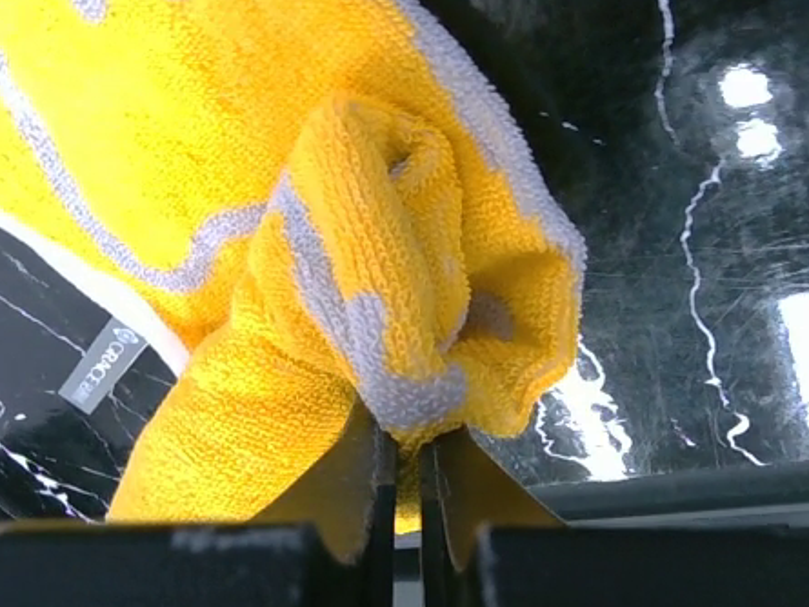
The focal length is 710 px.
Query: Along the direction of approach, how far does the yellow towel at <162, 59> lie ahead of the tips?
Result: around 0.044 metres
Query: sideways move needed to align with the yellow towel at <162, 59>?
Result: left 0.048 metres
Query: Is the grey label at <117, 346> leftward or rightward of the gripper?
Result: left
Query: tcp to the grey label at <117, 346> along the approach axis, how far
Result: around 0.049 metres
